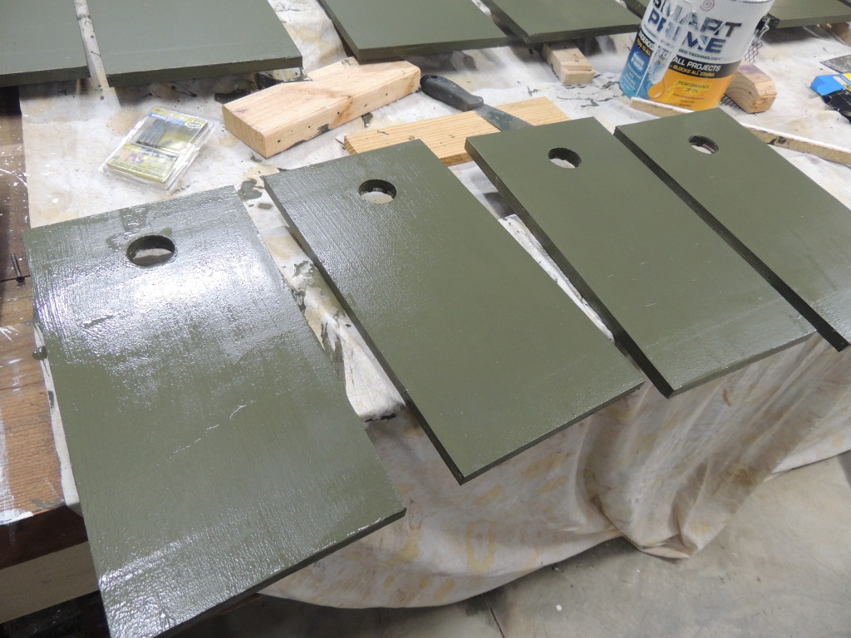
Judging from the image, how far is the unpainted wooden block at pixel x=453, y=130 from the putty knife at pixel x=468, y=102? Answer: About 7.0 cm apart.
